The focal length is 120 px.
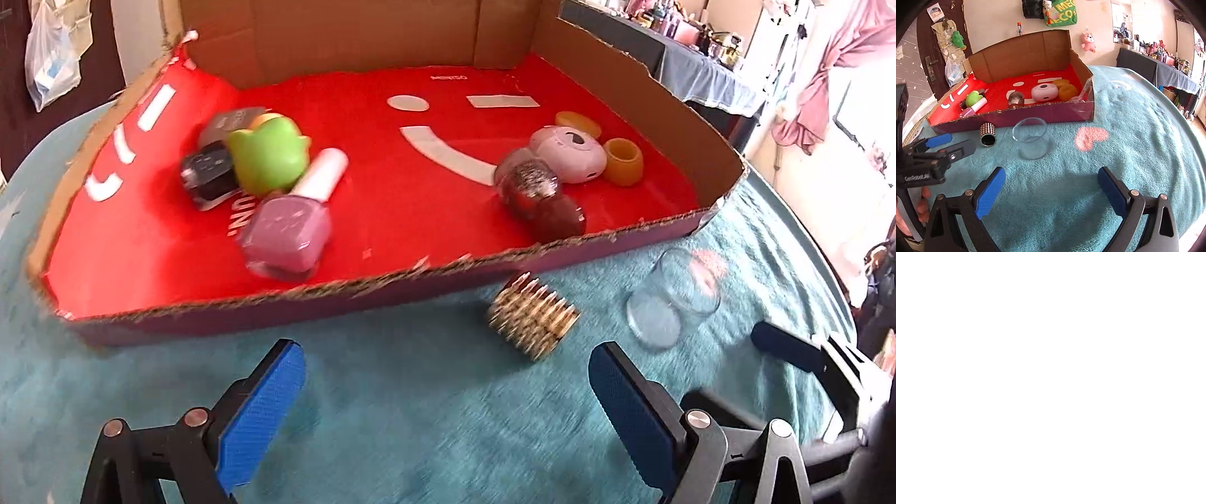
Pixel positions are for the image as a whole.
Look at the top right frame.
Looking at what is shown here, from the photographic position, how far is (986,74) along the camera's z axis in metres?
0.34

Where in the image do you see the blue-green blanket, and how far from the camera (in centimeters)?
(1138, 136), 13.7 centimeters

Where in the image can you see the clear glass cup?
(1032,139)

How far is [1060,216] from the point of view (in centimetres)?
8.9

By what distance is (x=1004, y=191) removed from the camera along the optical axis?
11.1cm

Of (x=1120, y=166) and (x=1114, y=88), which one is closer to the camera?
(x=1120, y=166)

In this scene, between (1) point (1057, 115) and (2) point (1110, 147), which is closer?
(2) point (1110, 147)

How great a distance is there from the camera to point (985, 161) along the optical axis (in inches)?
5.54

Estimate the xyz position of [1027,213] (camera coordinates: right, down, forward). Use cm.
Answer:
(-2.3, 7.4, 9.4)

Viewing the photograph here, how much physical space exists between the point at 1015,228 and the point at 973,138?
161 millimetres

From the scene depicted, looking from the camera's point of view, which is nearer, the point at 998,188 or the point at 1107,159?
the point at 998,188

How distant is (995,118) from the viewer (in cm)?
15.8

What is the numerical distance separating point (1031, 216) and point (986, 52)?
445 millimetres

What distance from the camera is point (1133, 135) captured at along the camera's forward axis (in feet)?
0.46

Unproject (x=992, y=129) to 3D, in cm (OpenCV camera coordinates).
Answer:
(-8.6, -0.8, 15.8)

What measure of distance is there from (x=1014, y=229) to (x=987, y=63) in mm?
446

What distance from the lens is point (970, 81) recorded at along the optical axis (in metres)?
0.32

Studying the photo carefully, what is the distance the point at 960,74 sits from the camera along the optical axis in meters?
0.79

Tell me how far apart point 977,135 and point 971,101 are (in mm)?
108
